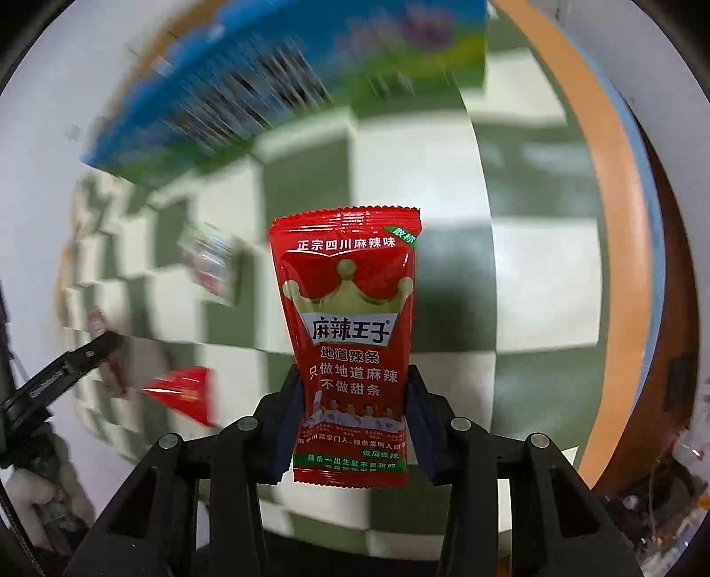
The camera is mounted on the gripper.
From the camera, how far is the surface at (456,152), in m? about 0.147 m
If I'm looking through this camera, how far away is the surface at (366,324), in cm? about 9.3 cm
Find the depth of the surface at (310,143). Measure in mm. about 184 mm
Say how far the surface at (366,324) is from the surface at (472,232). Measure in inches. about 3.8 in
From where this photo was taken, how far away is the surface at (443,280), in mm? about 153 mm
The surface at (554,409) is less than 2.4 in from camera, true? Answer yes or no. no
